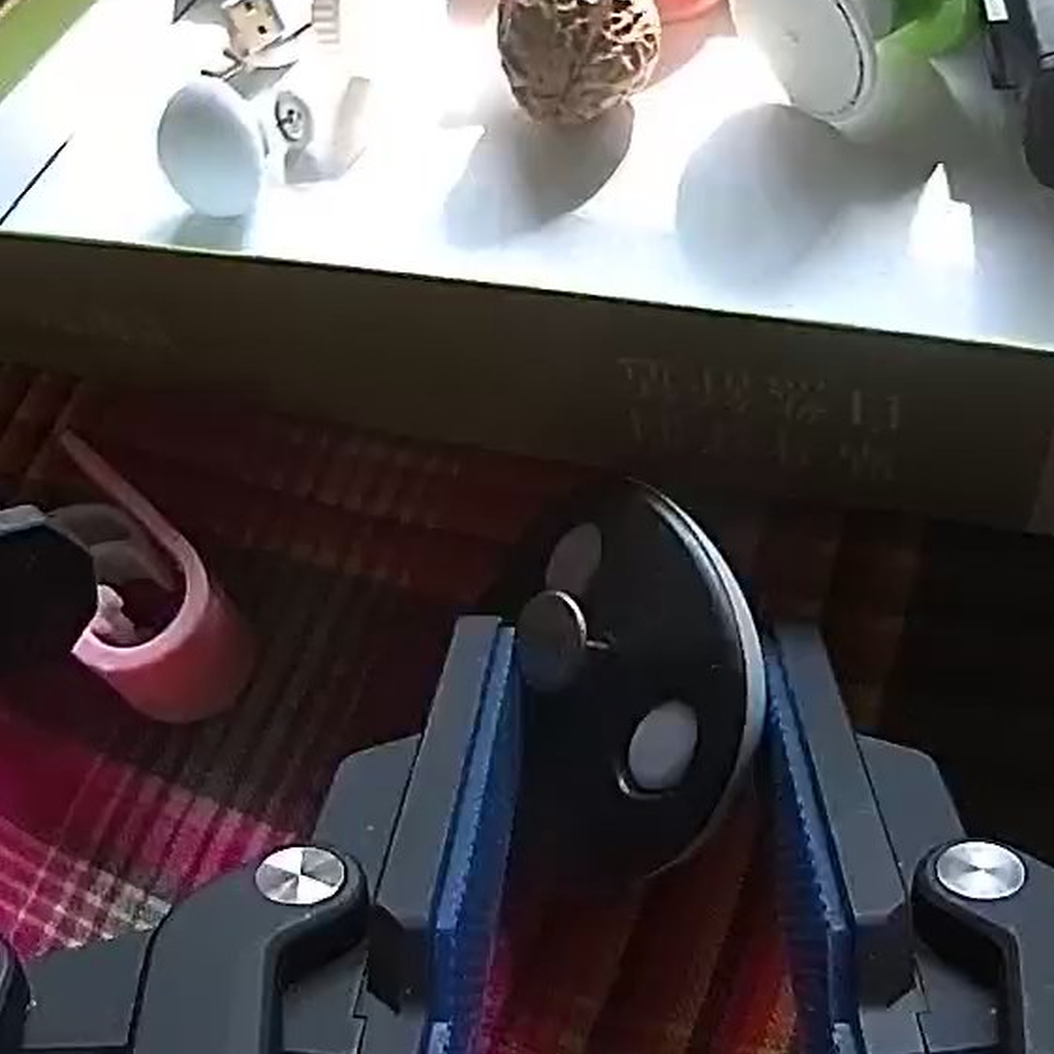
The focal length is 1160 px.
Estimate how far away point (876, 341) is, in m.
0.12
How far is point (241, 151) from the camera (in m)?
0.19
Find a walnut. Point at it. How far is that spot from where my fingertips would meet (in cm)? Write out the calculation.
Where the fingertips would meet: at (631, 681), depth ≈ 12.9 cm
Walnut: at (573, 21), depth ≈ 18.9 cm
Forward = object depth - fingertip depth = 18.9 - 12.9 = 6.0 cm
Right of the fingertips ≈ -0.9 cm
Down from the fingertips ≈ -9.4 cm
Distance = √(forward² + right² + down²) = √(6.0² + (-0.9)² + (-9.4)²) = 11.2 cm
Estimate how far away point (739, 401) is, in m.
0.13
